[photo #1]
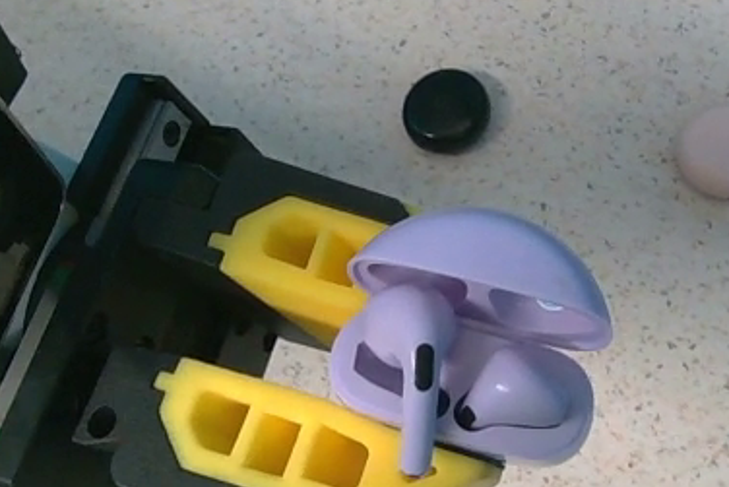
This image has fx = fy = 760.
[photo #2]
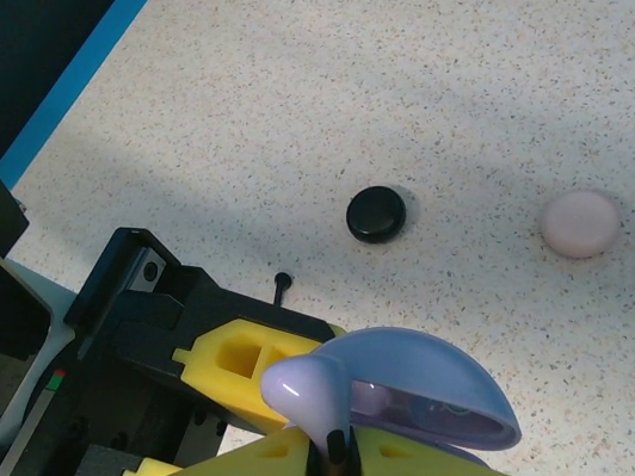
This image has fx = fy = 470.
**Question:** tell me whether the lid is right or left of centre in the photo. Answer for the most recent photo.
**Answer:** right

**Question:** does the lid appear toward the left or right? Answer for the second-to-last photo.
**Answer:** right

